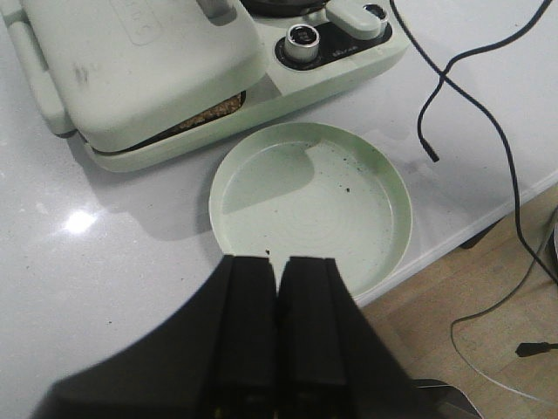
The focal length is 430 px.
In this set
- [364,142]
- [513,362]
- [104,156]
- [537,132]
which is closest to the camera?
[104,156]

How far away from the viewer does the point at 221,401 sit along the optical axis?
0.07 metres

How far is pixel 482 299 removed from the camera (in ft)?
3.75

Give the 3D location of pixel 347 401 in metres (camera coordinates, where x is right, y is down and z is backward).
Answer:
(0.011, 0.033, -0.069)

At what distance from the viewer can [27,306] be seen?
34.5cm

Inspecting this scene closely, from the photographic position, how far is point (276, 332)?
0.09 meters

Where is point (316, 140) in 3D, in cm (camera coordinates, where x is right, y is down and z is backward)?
(3.7, -5.3, -43.9)

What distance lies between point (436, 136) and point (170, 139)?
0.28 m

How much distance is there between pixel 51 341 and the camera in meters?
0.33

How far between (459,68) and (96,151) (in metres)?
0.42

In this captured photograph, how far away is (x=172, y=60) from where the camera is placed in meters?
0.33

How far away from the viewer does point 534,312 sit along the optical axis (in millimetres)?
1148

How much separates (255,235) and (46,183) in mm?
198

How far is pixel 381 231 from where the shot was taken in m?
0.40

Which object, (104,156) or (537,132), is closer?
(104,156)

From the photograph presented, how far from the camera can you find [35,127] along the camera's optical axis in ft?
1.40

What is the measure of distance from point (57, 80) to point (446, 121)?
1.262ft

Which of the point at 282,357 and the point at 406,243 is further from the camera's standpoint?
the point at 406,243

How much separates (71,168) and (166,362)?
38.4 cm

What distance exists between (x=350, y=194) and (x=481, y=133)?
0.579 ft

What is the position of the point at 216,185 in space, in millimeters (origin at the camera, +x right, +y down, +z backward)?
(-58, -6, -393)

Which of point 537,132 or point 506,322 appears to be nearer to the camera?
point 537,132

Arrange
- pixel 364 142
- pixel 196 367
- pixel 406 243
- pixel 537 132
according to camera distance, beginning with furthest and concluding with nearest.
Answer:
pixel 537 132 → pixel 364 142 → pixel 406 243 → pixel 196 367
